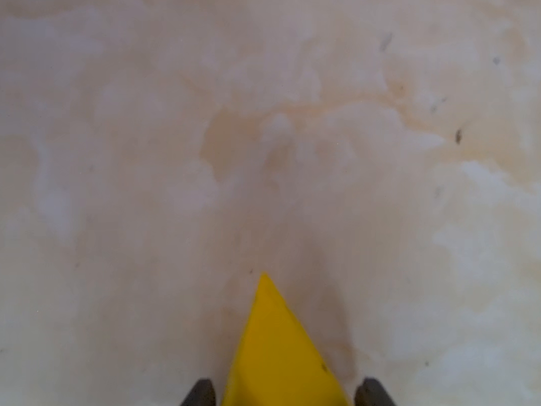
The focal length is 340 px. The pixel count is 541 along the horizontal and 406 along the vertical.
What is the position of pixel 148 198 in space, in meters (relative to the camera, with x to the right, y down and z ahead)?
(-0.036, -0.001, 0.103)

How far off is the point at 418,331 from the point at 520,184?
53 millimetres

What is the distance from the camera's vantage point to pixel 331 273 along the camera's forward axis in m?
0.10

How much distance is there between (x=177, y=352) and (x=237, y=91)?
0.07m

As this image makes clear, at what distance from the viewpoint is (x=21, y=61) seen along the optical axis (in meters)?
0.10

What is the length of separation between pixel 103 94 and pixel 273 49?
0.170ft

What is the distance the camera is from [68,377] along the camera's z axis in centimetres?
10.3

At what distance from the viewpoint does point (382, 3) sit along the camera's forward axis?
0.337ft

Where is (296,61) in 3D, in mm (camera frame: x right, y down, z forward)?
(8, -40, 103)

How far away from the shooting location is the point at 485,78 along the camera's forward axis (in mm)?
103

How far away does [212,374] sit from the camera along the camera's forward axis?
0.10 m

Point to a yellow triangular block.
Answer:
(278, 337)

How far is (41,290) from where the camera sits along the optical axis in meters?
0.10

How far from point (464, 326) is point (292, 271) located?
5.6cm

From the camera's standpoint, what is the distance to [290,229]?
103 millimetres
